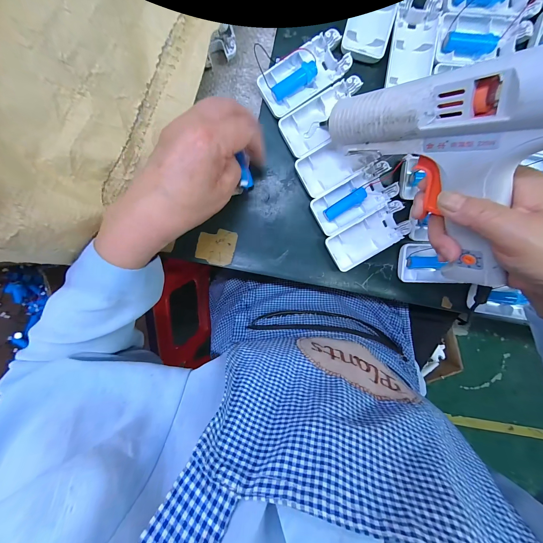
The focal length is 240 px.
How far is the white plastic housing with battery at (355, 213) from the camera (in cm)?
26.8
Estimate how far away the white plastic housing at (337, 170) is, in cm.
26.3
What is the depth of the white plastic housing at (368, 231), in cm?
27.5
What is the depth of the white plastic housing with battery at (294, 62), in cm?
24.7
